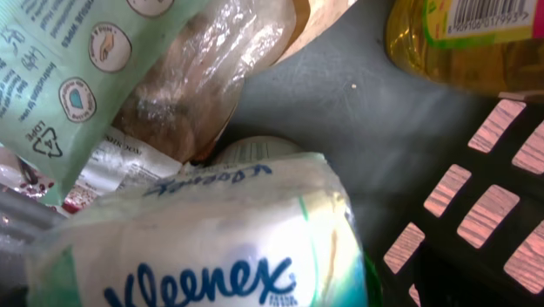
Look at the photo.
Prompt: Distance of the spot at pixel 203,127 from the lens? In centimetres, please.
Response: I'd estimate 12.0 cm.

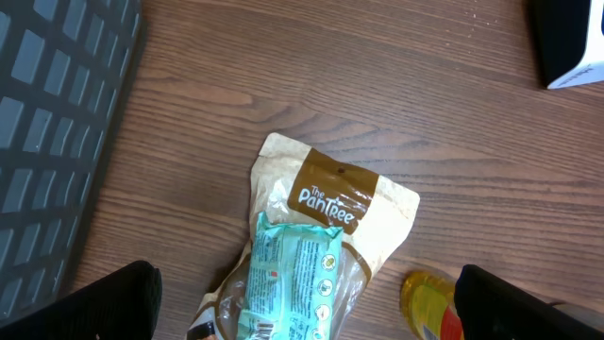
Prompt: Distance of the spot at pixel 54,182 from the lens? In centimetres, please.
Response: I'd estimate 20.4 cm.

